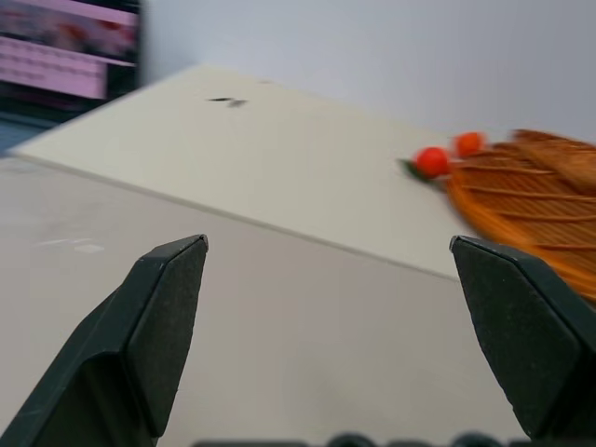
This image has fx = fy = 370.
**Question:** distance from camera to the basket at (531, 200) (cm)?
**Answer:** around 32.3 cm

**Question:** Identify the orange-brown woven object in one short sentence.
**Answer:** It is a shallow wicker basket.

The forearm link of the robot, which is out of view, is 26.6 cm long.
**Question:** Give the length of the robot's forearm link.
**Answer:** 26.6 cm

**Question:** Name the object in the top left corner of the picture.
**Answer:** A screen, partly in view

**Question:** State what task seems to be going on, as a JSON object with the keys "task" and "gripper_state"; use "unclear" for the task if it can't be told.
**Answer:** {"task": "unclear", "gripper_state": "open and empty"}

